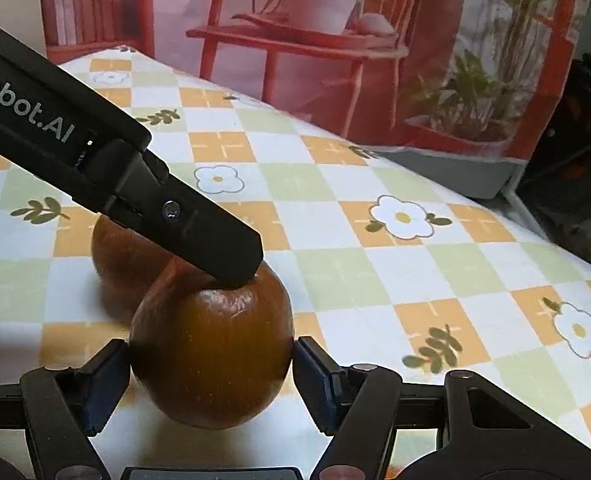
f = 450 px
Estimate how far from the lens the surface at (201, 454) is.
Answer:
19.6 centimeters
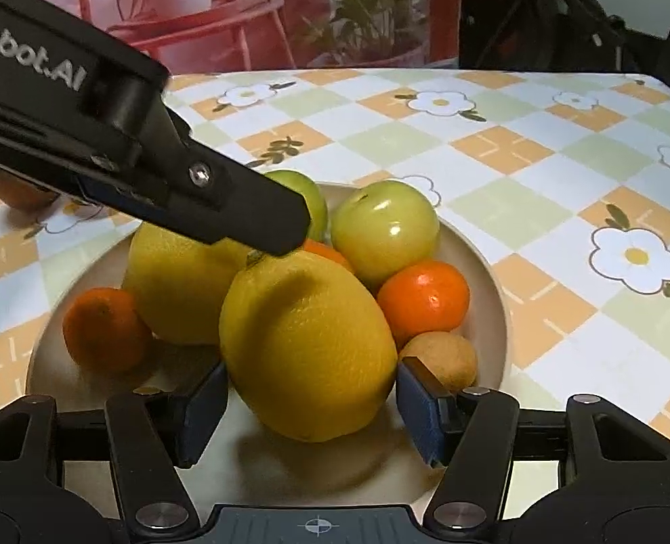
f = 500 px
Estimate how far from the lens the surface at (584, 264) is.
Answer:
23.8 centimeters
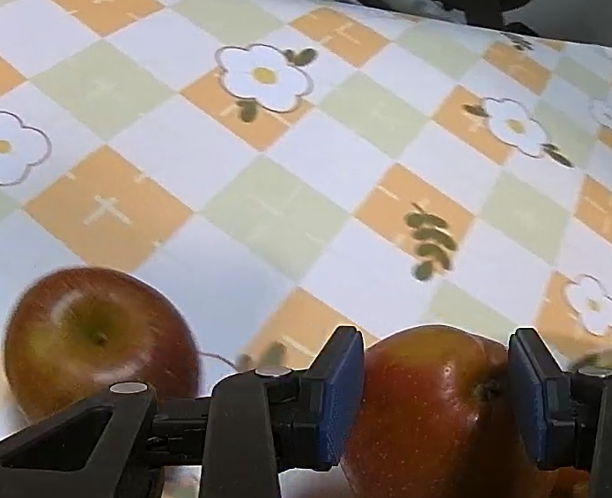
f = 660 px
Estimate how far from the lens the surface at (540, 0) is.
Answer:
136.2 centimeters
